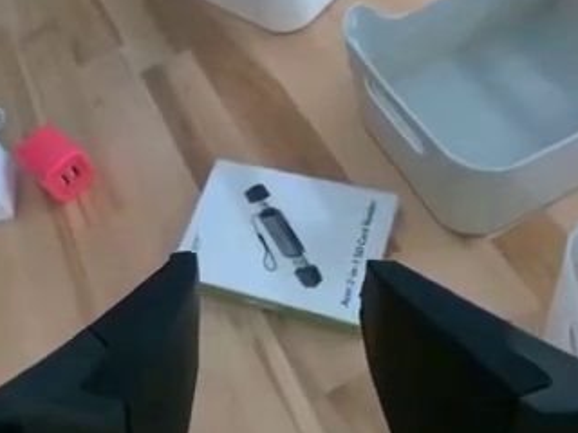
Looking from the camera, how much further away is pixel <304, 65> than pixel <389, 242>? around 7.8 centimetres
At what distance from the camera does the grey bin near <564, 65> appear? around 39.3 centimetres
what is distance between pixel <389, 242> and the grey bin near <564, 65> around 17.2 centimetres
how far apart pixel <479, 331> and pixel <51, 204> around 36.3 centimetres
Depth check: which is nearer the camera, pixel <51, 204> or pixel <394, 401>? pixel <394, 401>
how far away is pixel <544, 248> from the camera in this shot around 33.6 centimetres
